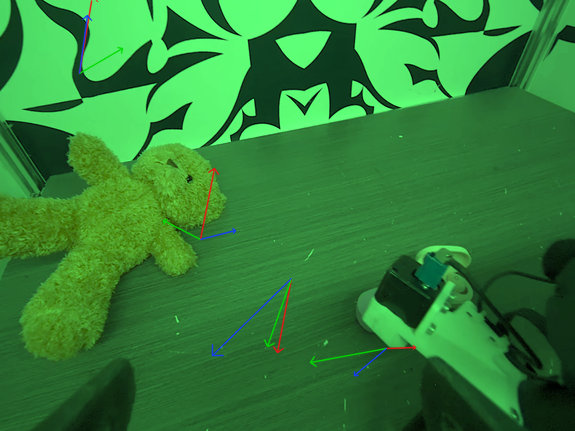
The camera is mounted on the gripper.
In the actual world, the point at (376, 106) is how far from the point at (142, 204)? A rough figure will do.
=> 60 cm.
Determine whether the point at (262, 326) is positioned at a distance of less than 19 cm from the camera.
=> No.
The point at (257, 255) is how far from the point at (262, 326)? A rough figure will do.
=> 10 cm.
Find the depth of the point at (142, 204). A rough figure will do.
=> 40 cm.
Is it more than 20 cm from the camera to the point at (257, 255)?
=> Yes.
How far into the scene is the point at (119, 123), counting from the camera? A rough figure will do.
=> 60 cm.
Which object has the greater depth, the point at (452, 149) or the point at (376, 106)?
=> The point at (376, 106).
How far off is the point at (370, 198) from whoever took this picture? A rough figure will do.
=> 50 cm.
